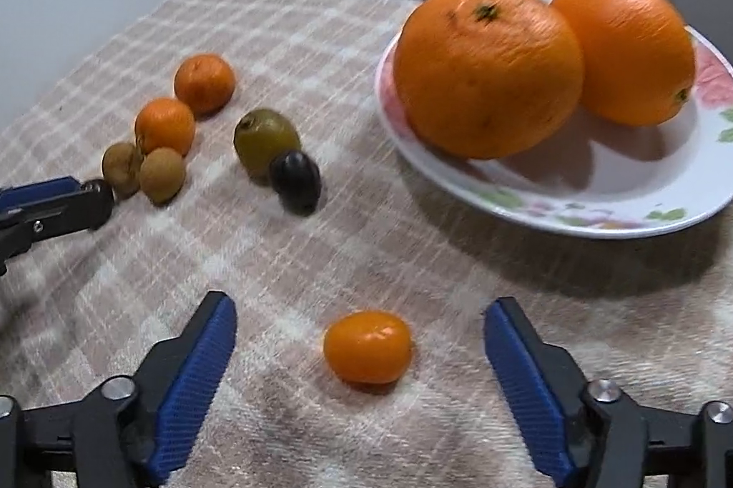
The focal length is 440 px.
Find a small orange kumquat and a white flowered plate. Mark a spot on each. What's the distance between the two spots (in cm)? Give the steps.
Small orange kumquat: pixel (368, 346), depth ≈ 12.7 cm
White flowered plate: pixel (640, 195), depth ≈ 14.3 cm
Gap in the image plane ≈ 11.4 cm
Depth gap = 14.3 - 12.7 = 1.6 cm
Total distance = sqrt(gap in the image plane^2 + depth gap^2) = sqrt(11.4^2 + 1.6^2) = 11.5 cm
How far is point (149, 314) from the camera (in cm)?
16.9
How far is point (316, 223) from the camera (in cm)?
18.7
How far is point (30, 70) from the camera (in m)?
0.35
